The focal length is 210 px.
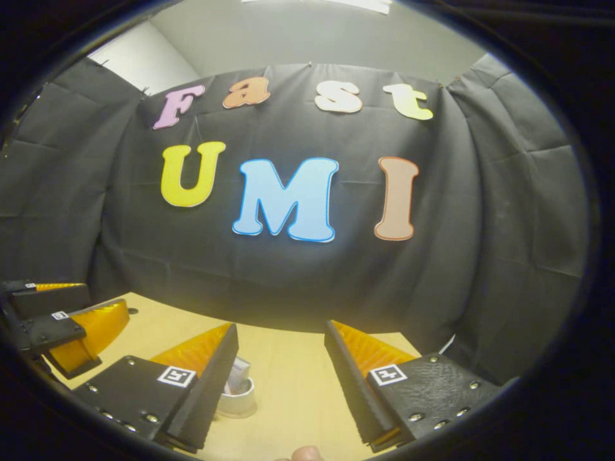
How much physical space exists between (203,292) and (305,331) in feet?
1.447

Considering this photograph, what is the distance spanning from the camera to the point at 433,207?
63.0 centimetres

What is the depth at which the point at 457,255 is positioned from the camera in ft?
1.995

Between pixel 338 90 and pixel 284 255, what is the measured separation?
2.768ft

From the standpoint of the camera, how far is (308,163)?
2.248ft

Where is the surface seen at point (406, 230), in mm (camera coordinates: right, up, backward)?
(331, 1, -629)

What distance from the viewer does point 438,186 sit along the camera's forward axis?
0.637 metres

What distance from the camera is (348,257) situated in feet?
2.126

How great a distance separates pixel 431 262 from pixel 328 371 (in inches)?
20.42

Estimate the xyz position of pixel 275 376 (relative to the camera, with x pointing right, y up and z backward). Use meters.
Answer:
(-0.066, -0.419, -0.390)

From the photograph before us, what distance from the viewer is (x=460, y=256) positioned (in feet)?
1.985

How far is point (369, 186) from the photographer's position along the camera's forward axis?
0.641 m

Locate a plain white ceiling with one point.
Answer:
(290,32)

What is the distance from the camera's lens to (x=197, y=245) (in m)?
0.732

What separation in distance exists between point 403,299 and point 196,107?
4.399ft
